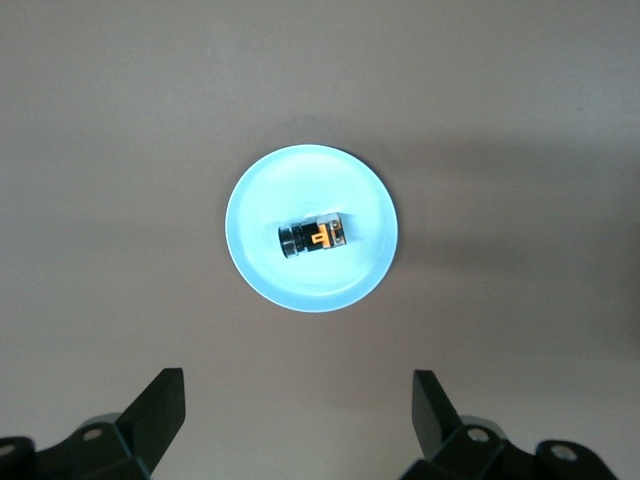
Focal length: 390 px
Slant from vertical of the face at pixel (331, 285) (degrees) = 84 deg
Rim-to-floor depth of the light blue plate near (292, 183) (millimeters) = 12 millimetres
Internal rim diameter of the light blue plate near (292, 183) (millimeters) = 175 millimetres
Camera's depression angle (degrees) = 72 deg
